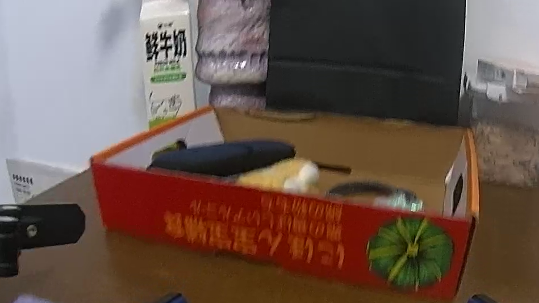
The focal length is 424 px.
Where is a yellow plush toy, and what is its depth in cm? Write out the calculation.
Location: (279, 175)
Opposite edges: (254, 170), (318, 178)
Size in the image = √((318 − 254)² + (178 − 170)²) = 64 px
Physical size ≈ 5.8 cm
Depth = focal length × physical size / size in the image = 424 × 5.8 / 64 = 38.4 cm
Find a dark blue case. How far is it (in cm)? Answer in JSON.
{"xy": [226, 155], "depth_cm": 35.2}
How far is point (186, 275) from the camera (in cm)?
31.2
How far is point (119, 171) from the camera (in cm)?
32.9
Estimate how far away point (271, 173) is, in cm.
36.1
